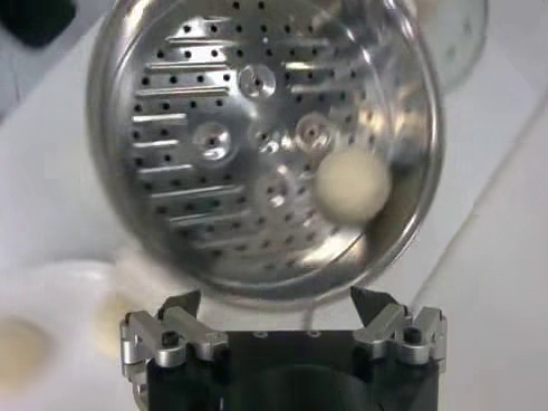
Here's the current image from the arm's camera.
depth reading for the baozi near (x=351, y=183):
35.0cm
depth to point (x=275, y=47):
36.2cm
farthest of point (x=494, y=25) and the tray near (x=238, y=134):
Point (x=494, y=25)
point (x=527, y=391) rearward offset from point (x=79, y=170):
17.7cm
point (x=329, y=389) z distance from camera:
12.8cm
point (x=275, y=24) distance from viewpoint:
36.1cm
point (x=468, y=107) z distance from camera:
61.3cm
